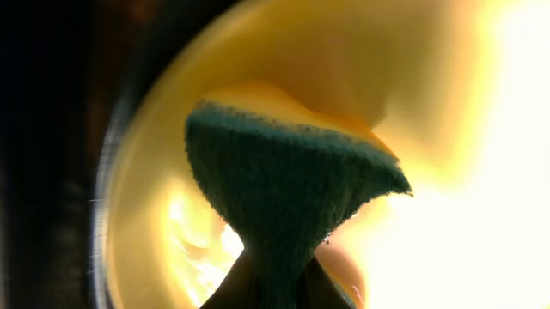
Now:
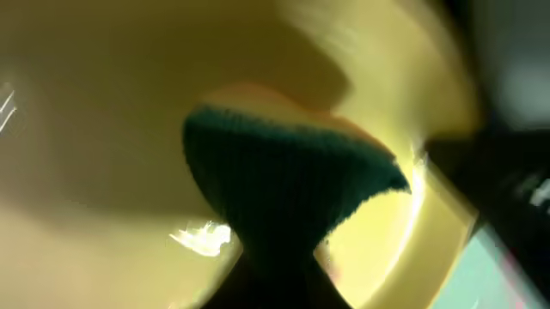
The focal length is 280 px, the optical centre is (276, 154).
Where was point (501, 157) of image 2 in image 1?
out of view
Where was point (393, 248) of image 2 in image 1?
out of view
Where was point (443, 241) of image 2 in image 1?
out of view
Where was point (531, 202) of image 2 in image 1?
out of view
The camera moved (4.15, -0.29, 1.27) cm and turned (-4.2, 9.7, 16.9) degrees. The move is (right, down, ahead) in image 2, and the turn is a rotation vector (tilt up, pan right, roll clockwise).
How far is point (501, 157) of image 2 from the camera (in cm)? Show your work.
In image 1: out of view, so can't triangulate
Depth ~ 9.7 cm
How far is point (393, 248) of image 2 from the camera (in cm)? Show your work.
In image 1: out of view, so can't triangulate
Depth ~ 14.0 cm
